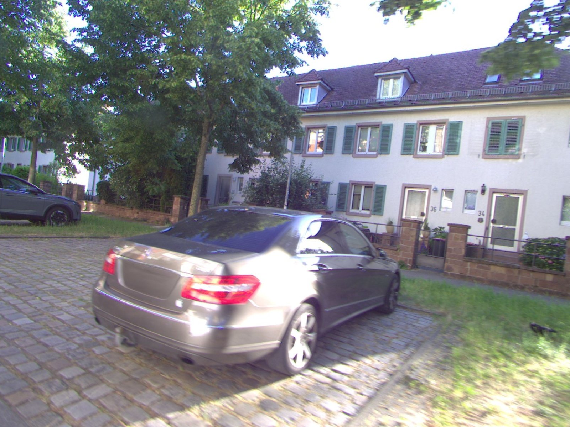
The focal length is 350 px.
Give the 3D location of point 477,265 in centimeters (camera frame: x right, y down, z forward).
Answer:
(566, 147, 993)

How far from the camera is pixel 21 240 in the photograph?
9.12m

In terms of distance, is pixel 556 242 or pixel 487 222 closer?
pixel 556 242

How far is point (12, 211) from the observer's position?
38.0ft

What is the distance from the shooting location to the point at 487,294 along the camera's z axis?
6.87 metres

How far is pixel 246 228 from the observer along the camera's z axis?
3218 mm

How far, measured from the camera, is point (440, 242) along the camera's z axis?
12.7 meters

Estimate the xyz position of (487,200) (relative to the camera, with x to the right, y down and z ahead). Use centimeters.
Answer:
(799, -49, 1336)

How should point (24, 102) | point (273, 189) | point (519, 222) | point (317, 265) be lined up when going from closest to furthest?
point (317, 265) < point (519, 222) < point (273, 189) < point (24, 102)

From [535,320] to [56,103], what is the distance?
20202 millimetres

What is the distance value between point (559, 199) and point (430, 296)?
8945 mm

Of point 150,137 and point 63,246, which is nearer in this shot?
point 63,246

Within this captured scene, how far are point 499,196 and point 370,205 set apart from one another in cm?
533

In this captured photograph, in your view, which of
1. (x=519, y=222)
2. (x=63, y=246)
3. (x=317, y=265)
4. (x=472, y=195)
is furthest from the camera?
(x=472, y=195)

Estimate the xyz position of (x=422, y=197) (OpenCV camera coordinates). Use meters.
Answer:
(6.02, -0.68, 15.03)

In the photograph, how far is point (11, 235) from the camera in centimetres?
935

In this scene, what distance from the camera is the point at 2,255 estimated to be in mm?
7162

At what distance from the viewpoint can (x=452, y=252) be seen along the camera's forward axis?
10.3 meters

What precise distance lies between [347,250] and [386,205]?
12378mm

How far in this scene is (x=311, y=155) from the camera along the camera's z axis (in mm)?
18256

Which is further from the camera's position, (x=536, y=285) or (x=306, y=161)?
(x=306, y=161)

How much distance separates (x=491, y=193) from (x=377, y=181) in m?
4.74

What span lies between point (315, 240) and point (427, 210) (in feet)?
41.0
